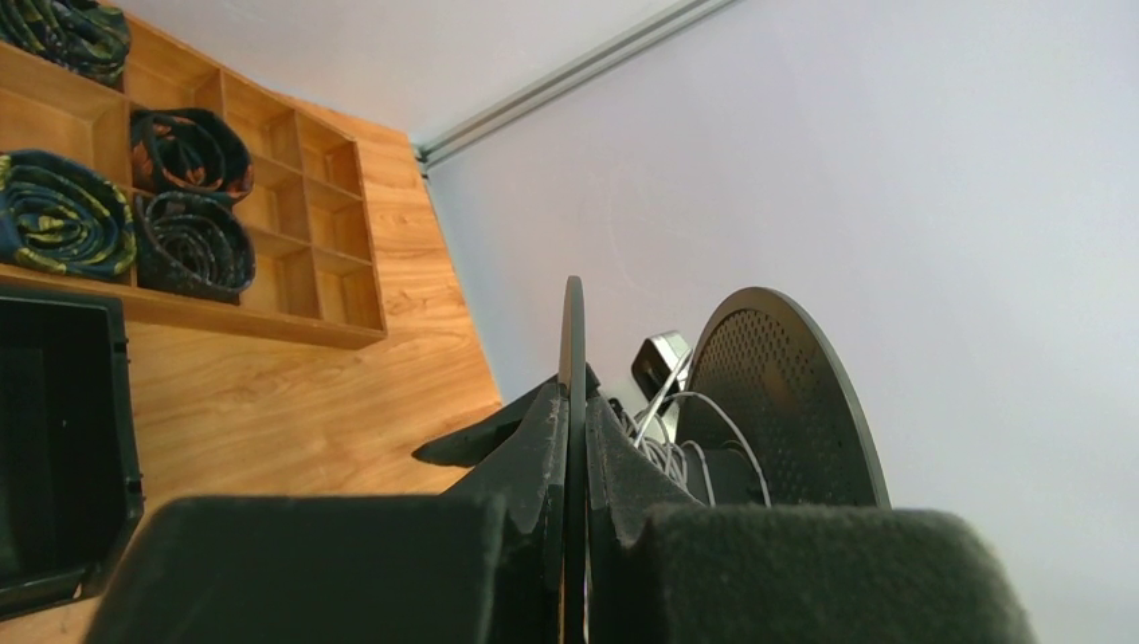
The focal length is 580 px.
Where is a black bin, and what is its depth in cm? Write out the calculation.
Location: (69, 456)
Opposite edges: (71, 294), (71, 600)
Size in the image = 600 - 294 = 306 px
True size ≈ 18.1 cm
Depth = focal length * true size / size in the image = 580 * 18.1 / 306 = 34.3 cm
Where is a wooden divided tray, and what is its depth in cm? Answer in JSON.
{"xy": [310, 301], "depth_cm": 57.7}
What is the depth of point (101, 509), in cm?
34.8
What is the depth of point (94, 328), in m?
0.37
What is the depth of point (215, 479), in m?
0.47
